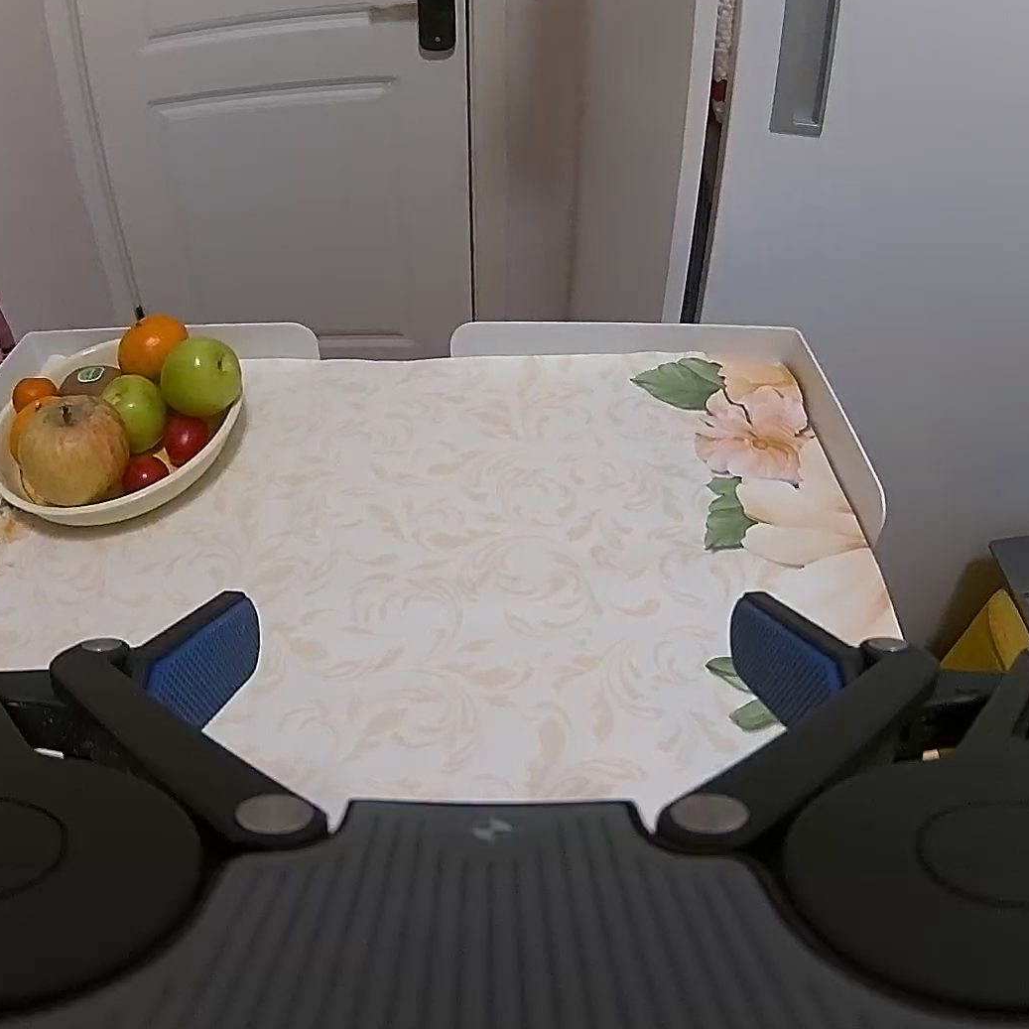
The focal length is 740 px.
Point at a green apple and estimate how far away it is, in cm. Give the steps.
Position in the image: (200, 381)
Edges: (200, 337), (200, 417)
Size in the image = 417 - 337 = 80 px
True size ~ 5.2 cm
Distance from the camera = focal length * true size / size in the image = 740 * 5.2 / 80 = 48.1 cm
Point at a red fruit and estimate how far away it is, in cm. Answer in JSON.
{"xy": [190, 435], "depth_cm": 46.3}
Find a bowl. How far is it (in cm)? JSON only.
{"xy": [2, 465], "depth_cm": 43.8}
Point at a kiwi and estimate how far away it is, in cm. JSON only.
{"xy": [79, 376], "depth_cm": 48.8}
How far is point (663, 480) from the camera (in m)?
0.47
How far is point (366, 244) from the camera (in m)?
1.43
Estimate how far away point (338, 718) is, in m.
0.34
